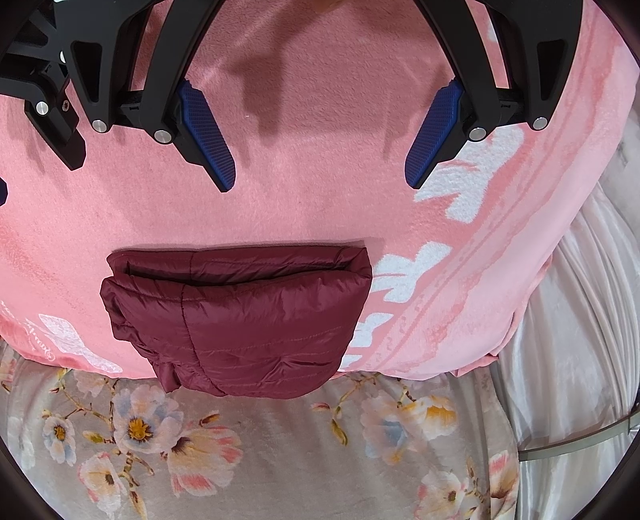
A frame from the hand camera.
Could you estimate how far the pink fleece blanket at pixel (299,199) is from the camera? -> Roughly 176 millimeters.
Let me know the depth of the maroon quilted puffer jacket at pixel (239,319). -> The maroon quilted puffer jacket at pixel (239,319) sits about 174 millimeters away.
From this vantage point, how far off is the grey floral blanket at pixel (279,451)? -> Maybe 386 millimeters.
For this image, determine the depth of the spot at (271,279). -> It's 189 millimeters away.
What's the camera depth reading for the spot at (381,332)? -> Estimated at 406 millimeters.
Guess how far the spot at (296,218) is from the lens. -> I'd say 189 millimeters.
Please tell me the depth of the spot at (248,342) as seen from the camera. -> It's 197 millimeters away.
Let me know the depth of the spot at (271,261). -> 196 millimeters or so.
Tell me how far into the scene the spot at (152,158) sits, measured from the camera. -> It's roughly 125 millimeters from the lens.
